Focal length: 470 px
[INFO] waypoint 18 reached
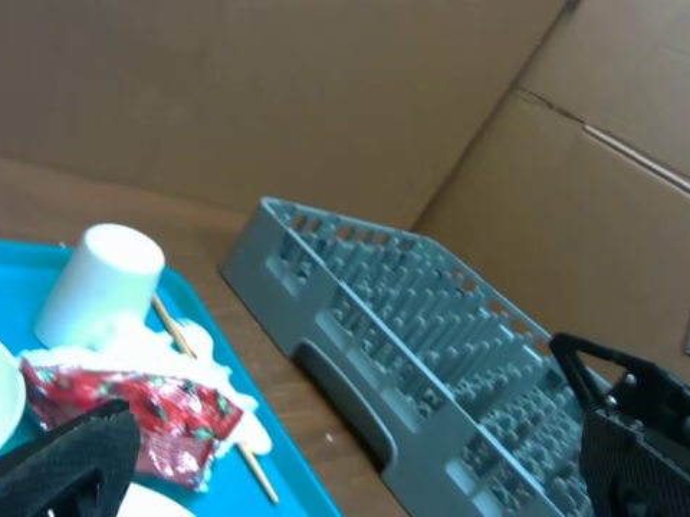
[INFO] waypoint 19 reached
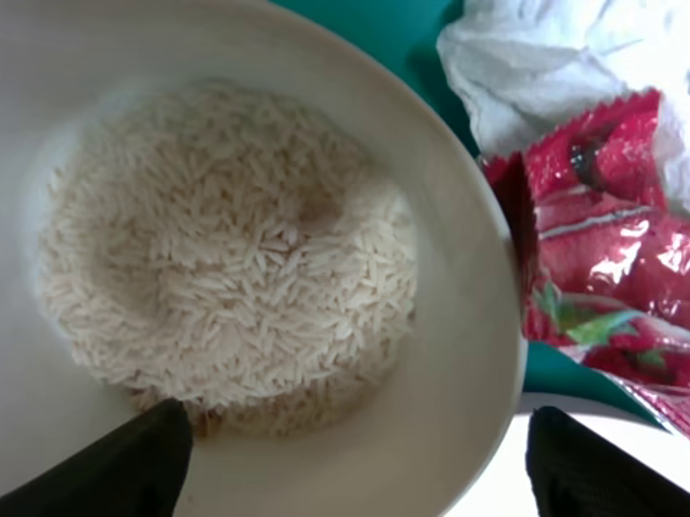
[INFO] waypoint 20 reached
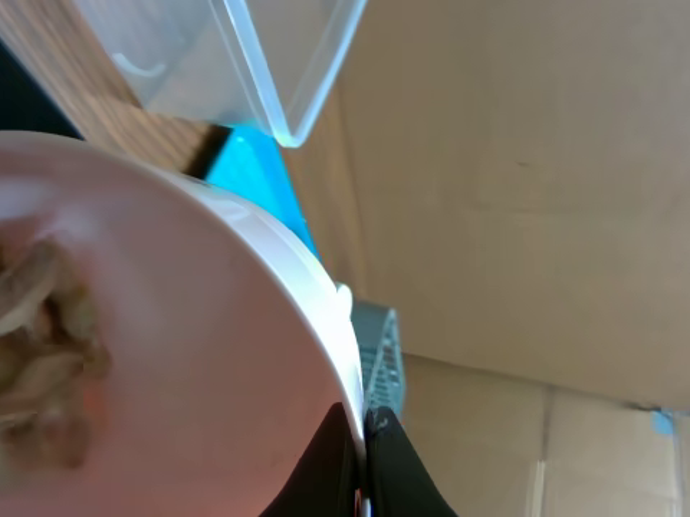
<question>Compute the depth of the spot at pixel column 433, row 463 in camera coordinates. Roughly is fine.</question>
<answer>~114cm</answer>
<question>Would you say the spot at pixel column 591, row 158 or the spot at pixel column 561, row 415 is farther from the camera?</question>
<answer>The spot at pixel column 561, row 415</answer>
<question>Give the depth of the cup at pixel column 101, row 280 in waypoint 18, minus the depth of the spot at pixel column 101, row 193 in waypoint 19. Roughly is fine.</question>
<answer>22cm</answer>
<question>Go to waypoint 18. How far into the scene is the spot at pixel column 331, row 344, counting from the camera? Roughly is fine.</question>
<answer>~47cm</answer>
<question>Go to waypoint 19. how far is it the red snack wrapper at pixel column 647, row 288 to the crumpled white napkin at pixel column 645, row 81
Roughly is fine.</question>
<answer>~4cm</answer>
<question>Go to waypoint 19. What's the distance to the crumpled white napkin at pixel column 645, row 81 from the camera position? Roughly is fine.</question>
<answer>~8cm</answer>
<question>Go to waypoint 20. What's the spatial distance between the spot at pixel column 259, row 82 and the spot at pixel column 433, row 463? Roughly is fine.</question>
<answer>~113cm</answer>
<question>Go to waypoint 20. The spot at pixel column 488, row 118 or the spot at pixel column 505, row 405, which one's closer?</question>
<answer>The spot at pixel column 488, row 118</answer>
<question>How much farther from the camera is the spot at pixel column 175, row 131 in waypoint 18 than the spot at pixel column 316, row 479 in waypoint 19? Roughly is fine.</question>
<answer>52cm</answer>
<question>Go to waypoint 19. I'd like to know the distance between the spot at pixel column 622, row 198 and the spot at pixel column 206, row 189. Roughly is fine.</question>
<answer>~8cm</answer>
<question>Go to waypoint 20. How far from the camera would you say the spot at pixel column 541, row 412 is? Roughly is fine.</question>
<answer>~118cm</answer>
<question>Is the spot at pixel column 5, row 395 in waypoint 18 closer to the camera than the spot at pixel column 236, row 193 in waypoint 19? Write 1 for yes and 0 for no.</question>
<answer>0</answer>
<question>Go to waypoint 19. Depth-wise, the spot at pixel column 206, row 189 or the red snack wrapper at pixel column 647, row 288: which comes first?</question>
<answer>The red snack wrapper at pixel column 647, row 288</answer>
